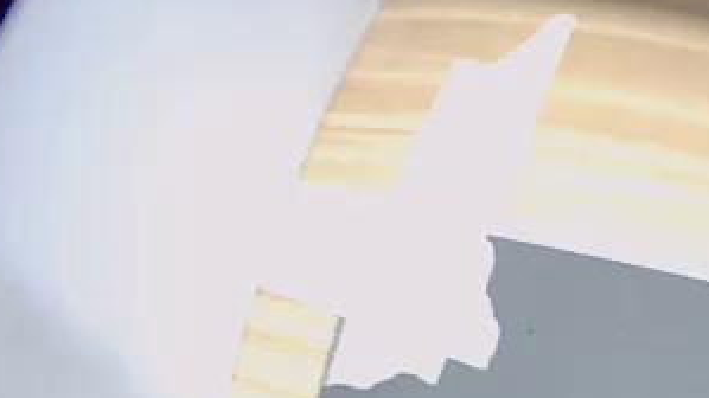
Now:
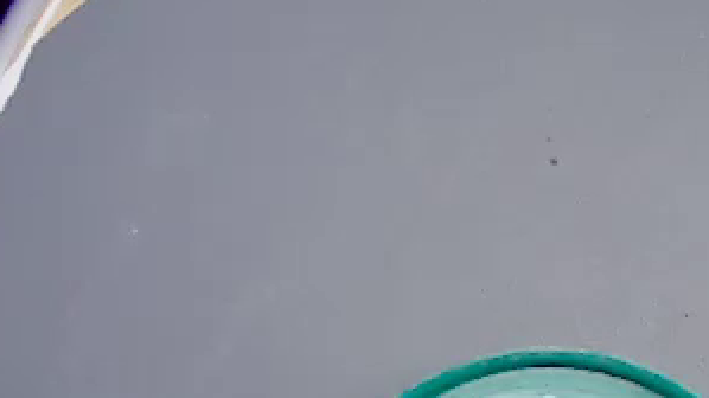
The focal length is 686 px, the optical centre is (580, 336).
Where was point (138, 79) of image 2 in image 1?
out of view
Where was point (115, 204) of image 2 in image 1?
out of view
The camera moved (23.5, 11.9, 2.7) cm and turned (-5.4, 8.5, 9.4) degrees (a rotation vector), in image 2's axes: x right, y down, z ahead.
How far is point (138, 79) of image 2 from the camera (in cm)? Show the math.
Same point in image 1: out of view, so can't triangulate
Depth: about 12.7 cm
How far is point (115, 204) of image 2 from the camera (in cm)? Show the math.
Same point in image 1: out of view, so can't triangulate
Depth: about 12.0 cm
